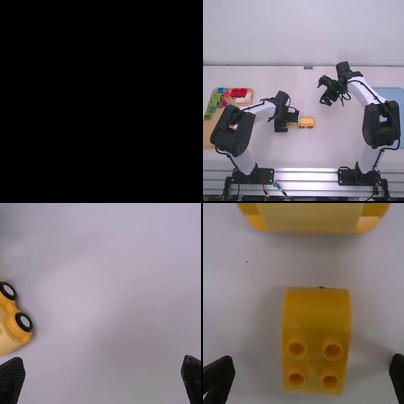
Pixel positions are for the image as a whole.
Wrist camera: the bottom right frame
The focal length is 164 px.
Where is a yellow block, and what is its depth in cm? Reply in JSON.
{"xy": [317, 341], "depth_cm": 7.5}
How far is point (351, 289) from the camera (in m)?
0.090
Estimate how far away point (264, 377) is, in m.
0.110
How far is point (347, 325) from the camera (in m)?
0.073
